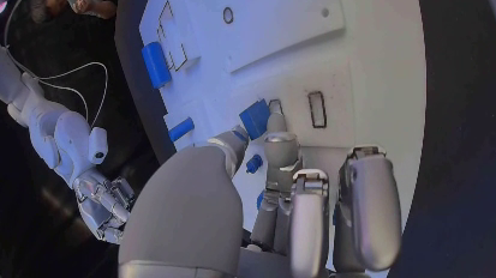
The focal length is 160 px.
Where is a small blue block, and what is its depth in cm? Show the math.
Position in the image: (153, 54)
Opposite edges: (149, 43), (163, 84)
Size in the image = √((163 − 149)² + (84 − 43)²) = 43 px
Real size ≈ 5.9 cm
Depth = focal length × real size ÷ size in the image = 160 × 5.9 ÷ 43 = 22.0 cm
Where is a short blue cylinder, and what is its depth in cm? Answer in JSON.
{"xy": [179, 131], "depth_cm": 22.5}
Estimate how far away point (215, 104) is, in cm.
19.9
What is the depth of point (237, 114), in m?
0.179
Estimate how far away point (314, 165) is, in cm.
14.8
